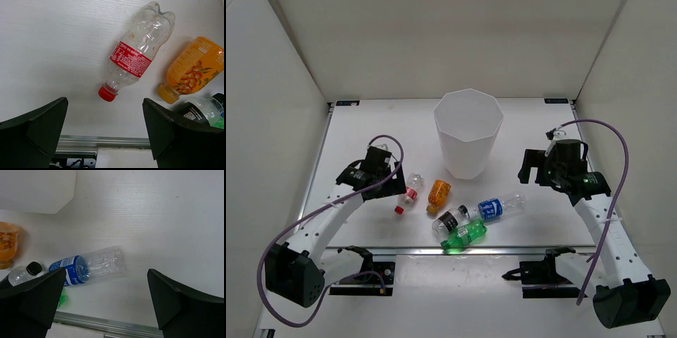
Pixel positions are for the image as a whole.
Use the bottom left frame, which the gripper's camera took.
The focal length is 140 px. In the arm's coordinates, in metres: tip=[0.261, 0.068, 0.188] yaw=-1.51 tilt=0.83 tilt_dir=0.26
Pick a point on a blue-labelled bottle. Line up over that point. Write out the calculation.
Blue-labelled bottle: pixel (87, 268)
Going straight down, the gripper lands at: (125, 257)
Error right in the image ≈ -0.092 m
Error up in the image ≈ -0.027 m
Image right, in the arm's axes = (cos(yaw), sin(yaw)) = (cos(-1.51), sin(-1.51)) = (0.061, -0.998)
Image up, in the arm's axes = (-sin(yaw), cos(yaw)) = (0.998, 0.061)
Move = error right × image right + error up × image up = -0.092 × (0.061, -0.998) + (-0.027) × (0.998, 0.061) = (-0.033, 0.090) m
Goal = tip + move = (0.261, 0.068) + (-0.033, 0.090) = (0.228, 0.158) m
Distance to move = √((-0.033)² + 0.090²) = 0.096 m
Already lined up (within 0.02 m)? 0.096 ≥ 0.02, so no
